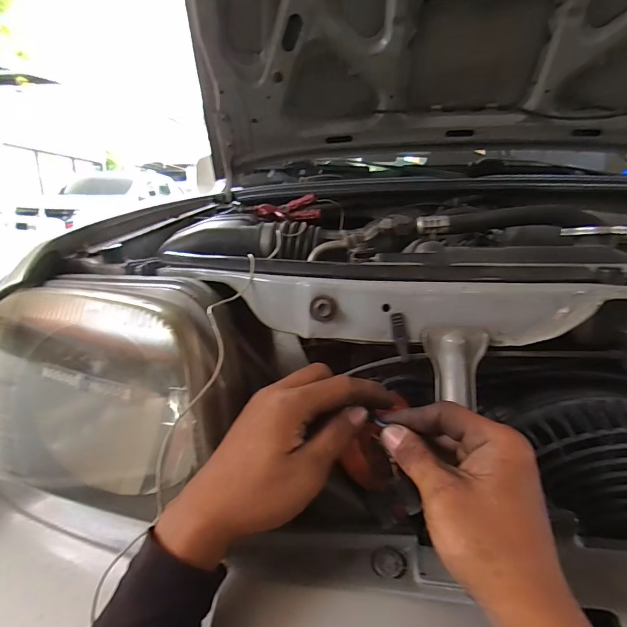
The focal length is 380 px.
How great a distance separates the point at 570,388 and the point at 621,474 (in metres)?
0.075

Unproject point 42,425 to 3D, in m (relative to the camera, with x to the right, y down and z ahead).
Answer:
(-0.252, 0.104, 0.358)

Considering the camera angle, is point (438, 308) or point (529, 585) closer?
point (529, 585)

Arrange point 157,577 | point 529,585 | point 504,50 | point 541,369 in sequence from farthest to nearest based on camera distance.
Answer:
point 504,50, point 541,369, point 157,577, point 529,585

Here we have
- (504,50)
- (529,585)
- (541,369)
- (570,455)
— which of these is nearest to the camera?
(529,585)

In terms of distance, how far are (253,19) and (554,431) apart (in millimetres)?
930

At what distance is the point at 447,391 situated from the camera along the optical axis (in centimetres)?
31.4

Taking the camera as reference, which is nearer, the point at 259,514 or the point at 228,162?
the point at 259,514

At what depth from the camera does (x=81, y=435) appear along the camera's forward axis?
14.86 inches

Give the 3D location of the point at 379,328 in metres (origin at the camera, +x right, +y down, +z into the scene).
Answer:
(0.055, 0.012, 0.321)

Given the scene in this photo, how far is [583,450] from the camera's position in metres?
0.304

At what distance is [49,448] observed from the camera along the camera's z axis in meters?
0.365

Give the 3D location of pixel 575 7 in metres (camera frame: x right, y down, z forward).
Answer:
(0.538, -0.628, 0.789)

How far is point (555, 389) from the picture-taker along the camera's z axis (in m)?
0.353

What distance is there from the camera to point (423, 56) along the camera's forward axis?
2.840 ft

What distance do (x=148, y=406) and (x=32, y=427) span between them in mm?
102

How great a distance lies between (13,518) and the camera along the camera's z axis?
14.79 inches

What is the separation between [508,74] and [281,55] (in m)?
0.527

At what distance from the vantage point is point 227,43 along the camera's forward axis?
84.3cm

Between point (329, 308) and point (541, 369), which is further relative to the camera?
point (541, 369)

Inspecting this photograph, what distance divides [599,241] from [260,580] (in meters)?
0.460

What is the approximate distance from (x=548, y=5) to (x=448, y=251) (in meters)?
0.775

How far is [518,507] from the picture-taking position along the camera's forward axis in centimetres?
20.3
